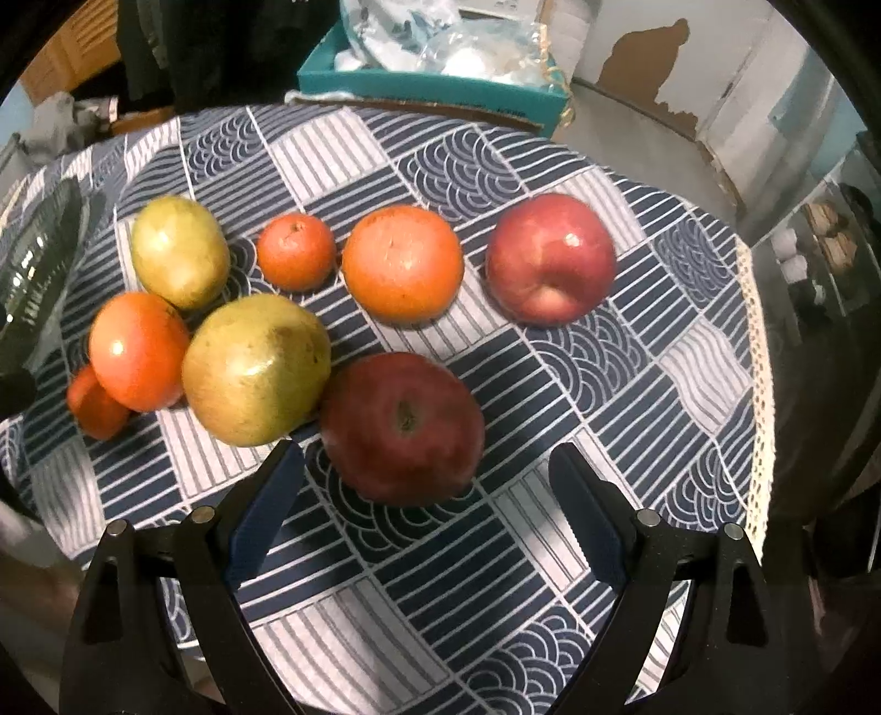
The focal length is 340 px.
Of the pair the dark red apple near (402, 425) and the blue box, the one farther out is the blue box.
The range from the camera to the patterned cloth is 14 cm.
A gripper closing on the dark red apple near (402, 425) needs an opening of about 6 cm.
